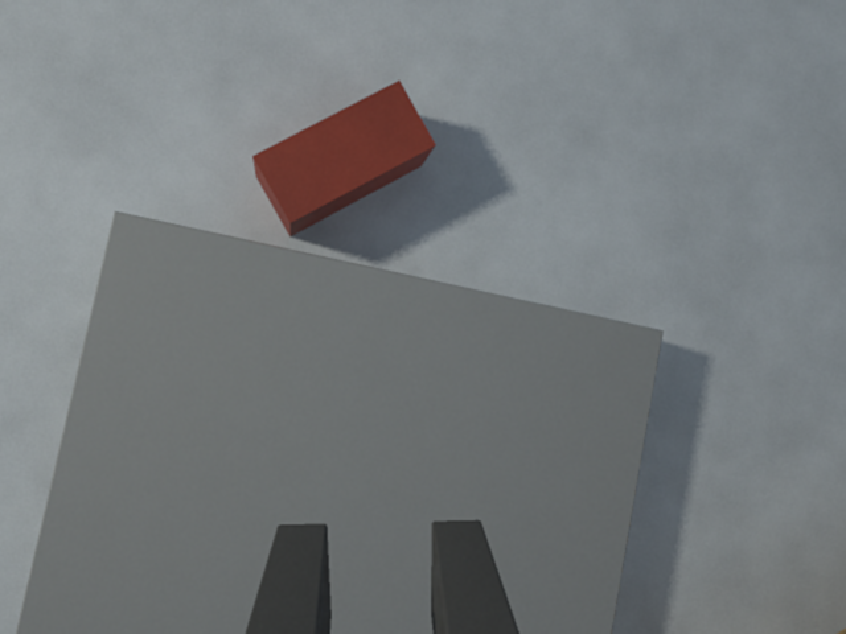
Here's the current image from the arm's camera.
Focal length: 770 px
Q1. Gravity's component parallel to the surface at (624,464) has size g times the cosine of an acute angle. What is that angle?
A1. About 90 degrees

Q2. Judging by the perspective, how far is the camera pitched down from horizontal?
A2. About 79 degrees

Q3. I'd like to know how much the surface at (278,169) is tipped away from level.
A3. About 0 degrees

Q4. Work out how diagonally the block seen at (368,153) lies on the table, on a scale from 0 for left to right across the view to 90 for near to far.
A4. About 30 degrees

